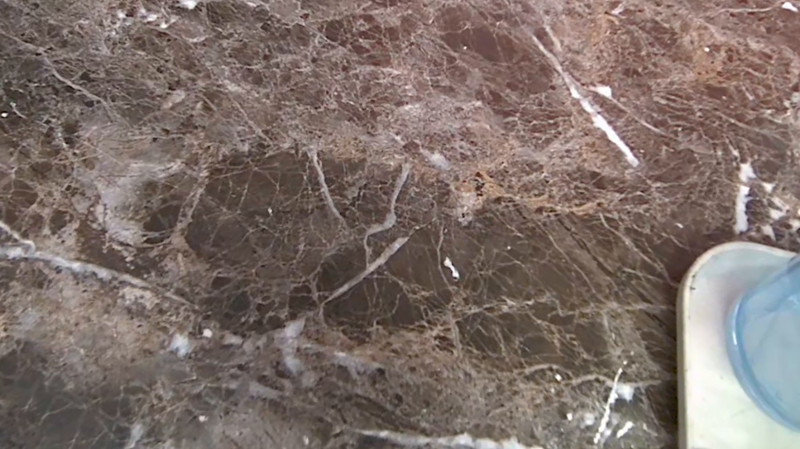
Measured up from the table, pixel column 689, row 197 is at 0 cm.
